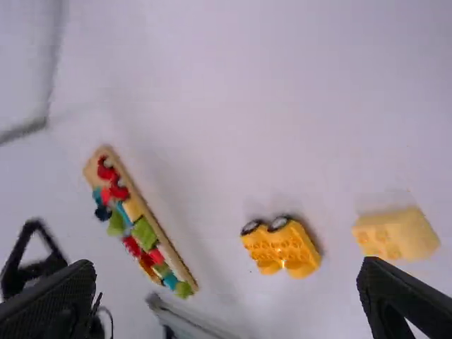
**If the gripper moves 0.15 m in the direction it points, is it still short of the pale yellow block near [396, 234], or not? (yes/no)**
No

**L/R offset to the pale yellow block near [396, 234] from the tips? Report lengths in metres.**
Right 0.125 m

